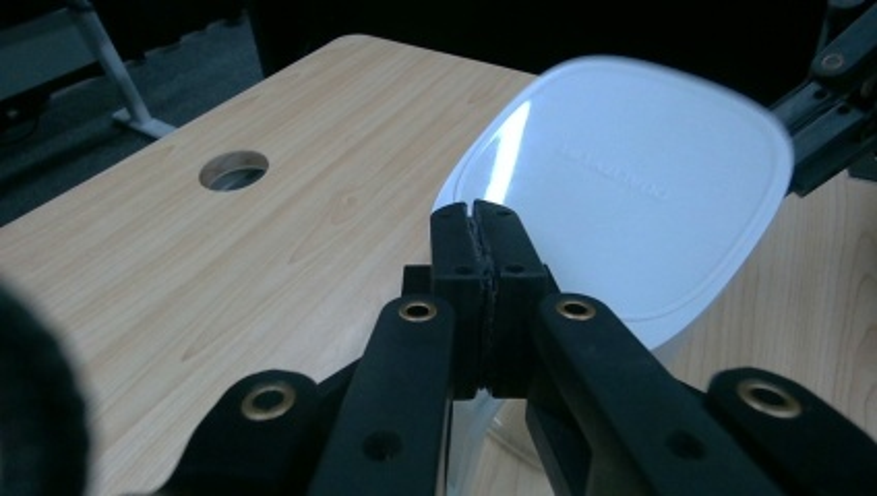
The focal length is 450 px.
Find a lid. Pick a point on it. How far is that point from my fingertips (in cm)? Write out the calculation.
Where the fingertips would meet: at (478, 256), depth ≈ 11.2 cm
Lid: at (633, 160), depth ≈ 12.7 cm
Ahead = object depth - fingertip depth = 12.7 - 11.2 = 1.5 cm
Right of the fingertips ≈ 4.6 cm
Down from the fingertips ≈ -2.7 cm
Distance = √(ahead² + right² + down²) = √(1.5² + 4.6² + (-2.7)²) = 5.5 cm
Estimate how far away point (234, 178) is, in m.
0.331
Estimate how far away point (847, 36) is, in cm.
14.6
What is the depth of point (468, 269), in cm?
8.8
